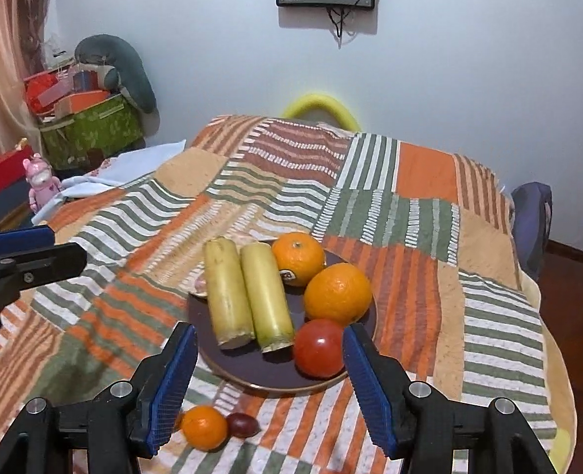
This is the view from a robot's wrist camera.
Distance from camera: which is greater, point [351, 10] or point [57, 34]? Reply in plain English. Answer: That would be point [57, 34].
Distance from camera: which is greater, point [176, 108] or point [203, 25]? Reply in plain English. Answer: That would be point [176, 108].
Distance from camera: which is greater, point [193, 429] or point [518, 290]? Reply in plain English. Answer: That would be point [518, 290].
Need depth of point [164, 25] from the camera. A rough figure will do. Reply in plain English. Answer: It's about 1.16 metres away.
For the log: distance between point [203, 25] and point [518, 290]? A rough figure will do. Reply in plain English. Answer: Approximately 1.52 metres.
